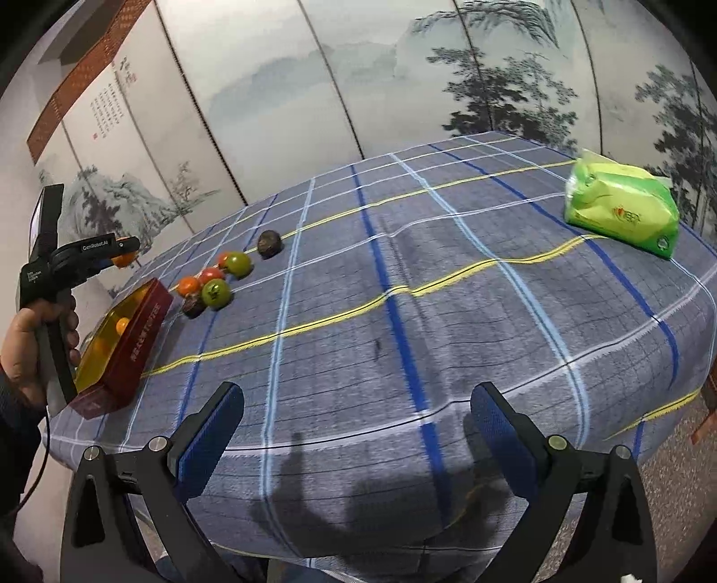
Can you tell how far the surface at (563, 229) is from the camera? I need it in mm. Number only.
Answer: 214
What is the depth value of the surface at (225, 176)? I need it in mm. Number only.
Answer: 942
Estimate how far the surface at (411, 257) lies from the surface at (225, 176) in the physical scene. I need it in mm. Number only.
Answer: 1015
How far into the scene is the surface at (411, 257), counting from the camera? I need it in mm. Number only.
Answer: 259
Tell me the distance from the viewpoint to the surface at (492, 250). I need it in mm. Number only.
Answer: 230
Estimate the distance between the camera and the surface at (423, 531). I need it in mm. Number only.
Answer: 98
